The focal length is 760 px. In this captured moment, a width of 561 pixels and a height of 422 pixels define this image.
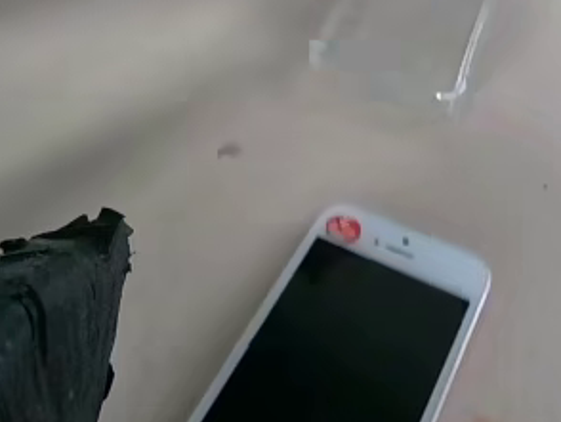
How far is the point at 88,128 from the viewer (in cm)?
26.6

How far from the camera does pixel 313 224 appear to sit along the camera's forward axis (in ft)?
0.761

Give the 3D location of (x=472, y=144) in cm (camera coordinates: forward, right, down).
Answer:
(26.4, 6.8, -2.4)

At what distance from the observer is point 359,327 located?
0.689ft

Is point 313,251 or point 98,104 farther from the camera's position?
point 98,104

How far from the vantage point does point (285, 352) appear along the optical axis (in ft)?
0.668

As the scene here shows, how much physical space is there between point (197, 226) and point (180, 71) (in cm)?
7.5

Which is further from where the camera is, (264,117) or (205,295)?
(264,117)

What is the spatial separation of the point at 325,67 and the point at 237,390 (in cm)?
14.0

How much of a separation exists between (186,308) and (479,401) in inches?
3.38

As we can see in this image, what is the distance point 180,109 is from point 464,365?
0.134m

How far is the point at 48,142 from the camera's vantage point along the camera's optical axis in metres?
0.261

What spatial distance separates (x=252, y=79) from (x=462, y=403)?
0.144 m

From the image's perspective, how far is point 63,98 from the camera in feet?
0.901

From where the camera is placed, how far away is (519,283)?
227 mm

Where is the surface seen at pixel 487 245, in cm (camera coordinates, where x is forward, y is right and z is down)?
(23.6, 6.5, 1.1)

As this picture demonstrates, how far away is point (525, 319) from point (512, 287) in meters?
0.011

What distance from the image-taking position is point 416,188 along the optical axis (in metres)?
0.251

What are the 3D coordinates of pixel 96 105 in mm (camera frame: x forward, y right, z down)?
(273, -66, -38)

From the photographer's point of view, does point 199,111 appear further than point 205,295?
Yes

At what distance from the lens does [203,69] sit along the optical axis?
0.287 metres
